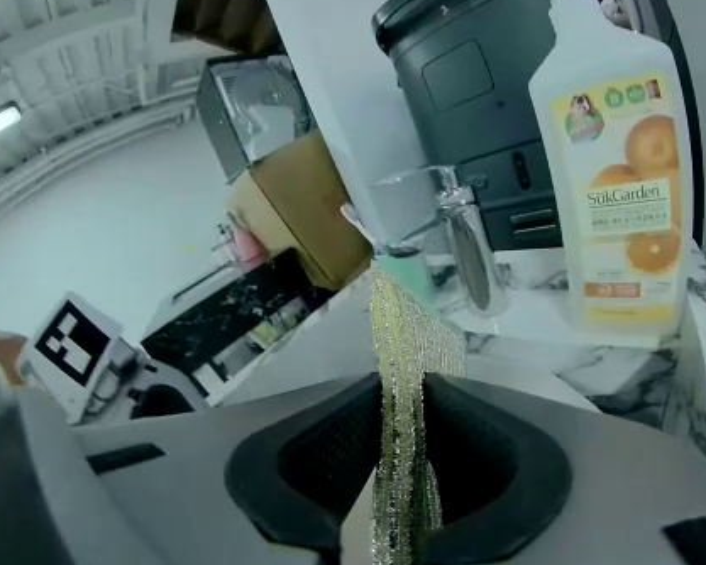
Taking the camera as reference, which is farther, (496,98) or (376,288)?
(496,98)

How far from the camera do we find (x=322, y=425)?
73 millimetres

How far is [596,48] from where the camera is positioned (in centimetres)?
6.9

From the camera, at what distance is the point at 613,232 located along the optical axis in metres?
0.114

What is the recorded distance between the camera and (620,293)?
12.9 cm

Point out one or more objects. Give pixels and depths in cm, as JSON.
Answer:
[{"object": "black appliance", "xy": [466, 66], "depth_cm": 40.1}, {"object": "bottle", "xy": [617, 176], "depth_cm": 9.6}]

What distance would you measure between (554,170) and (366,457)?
0.666ft

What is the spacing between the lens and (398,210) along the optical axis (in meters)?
0.805

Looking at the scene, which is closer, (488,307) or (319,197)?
(488,307)

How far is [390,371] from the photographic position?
0.336 ft

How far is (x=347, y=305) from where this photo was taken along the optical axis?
405 mm

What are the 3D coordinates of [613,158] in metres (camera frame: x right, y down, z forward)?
(0.153, -0.071, 0.092)

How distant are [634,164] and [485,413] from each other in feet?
0.540

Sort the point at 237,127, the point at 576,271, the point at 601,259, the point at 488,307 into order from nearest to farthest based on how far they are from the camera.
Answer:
the point at 601,259 < the point at 576,271 < the point at 488,307 < the point at 237,127

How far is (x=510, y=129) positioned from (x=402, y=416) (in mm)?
584

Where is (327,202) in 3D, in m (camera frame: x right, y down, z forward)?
(-0.086, -0.254, 0.802)

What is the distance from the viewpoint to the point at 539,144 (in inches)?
15.47

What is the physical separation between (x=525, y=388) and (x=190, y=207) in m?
3.474
